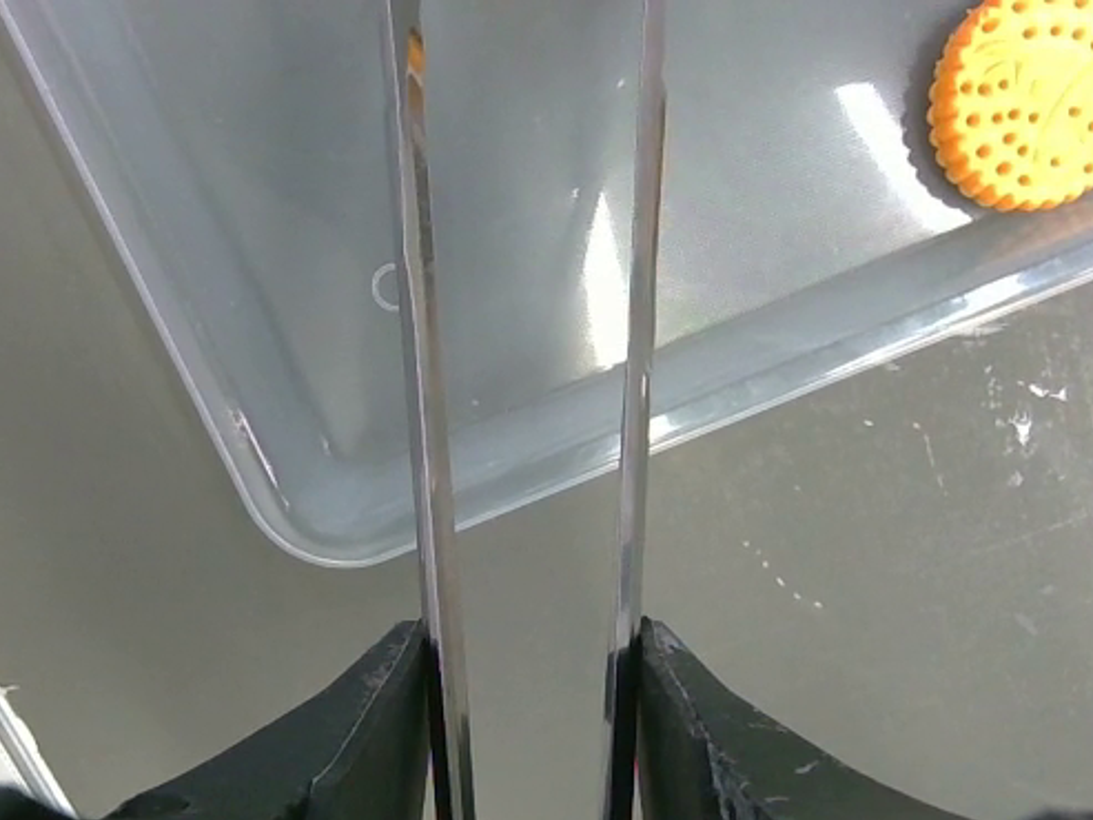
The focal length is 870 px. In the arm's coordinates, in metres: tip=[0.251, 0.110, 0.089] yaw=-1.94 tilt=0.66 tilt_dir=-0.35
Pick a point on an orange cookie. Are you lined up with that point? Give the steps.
Orange cookie: pixel (1038, 98)
Spot straight below the gripper: (539, 545)
Offset right in the picture ≈ 0.110 m
Offset up in the picture ≈ 0.103 m
Picture right, in the arm's axes = (cos(yaw), sin(yaw)) = (cos(-1.94), sin(-1.94)) = (-0.361, -0.933)
Picture up, in the arm's axes = (-sin(yaw), cos(yaw)) = (0.933, -0.361)
Move = offset right × picture right + offset up × picture up = 0.110 × (-0.361, -0.933) + 0.103 × (0.933, -0.361) = (0.056, -0.140) m
Target = tip + move = (0.251, 0.110) + (0.056, -0.140) = (0.307, -0.030) m
Length of the move = √(0.056² + (-0.140)²) = 0.151 m
Lined up (within 0.02 m)? 0.151 ≥ 0.02, so no
